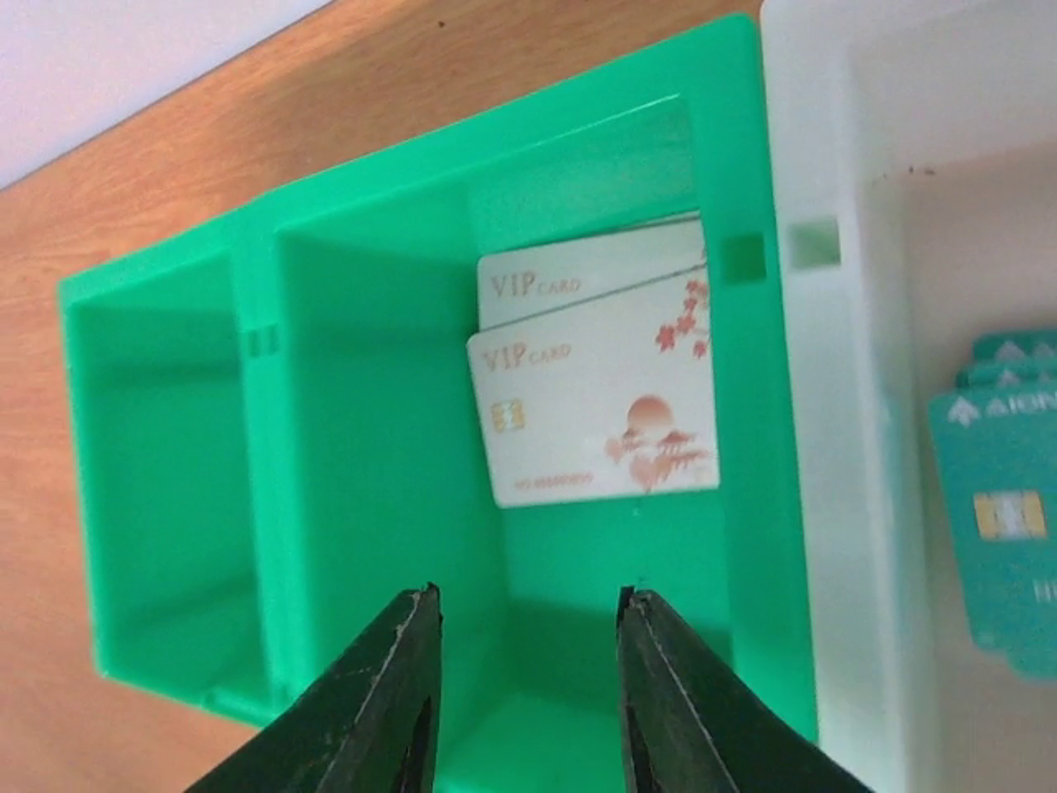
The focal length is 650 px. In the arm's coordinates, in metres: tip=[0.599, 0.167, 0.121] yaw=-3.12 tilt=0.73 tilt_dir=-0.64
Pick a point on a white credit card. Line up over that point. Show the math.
White credit card: pixel (526, 281)
Going straight down, the gripper lands at: (732, 512)
Gap right in the picture ≈ -0.059 m
Gap up in the picture ≈ 0.063 m
Picture right, in the arm's axes = (cos(yaw), sin(yaw)) = (cos(-3.12), sin(-3.12)) = (-1.000, -0.022)
Picture up, in the arm's axes = (-sin(yaw), cos(yaw)) = (0.022, -1.000)
Move = gap right · picture right + gap up · picture up = -0.059 · (-1.000, -0.022) + 0.063 · (0.022, -1.000) = (0.060, -0.062) m
Goal = tip + move = (0.599, 0.167) + (0.060, -0.062) = (0.659, 0.105) m
Distance to move = √(0.060² + (-0.062)²) = 0.086 m
Already lined up (within 0.02 m)? 0.086 ≥ 0.02, so no
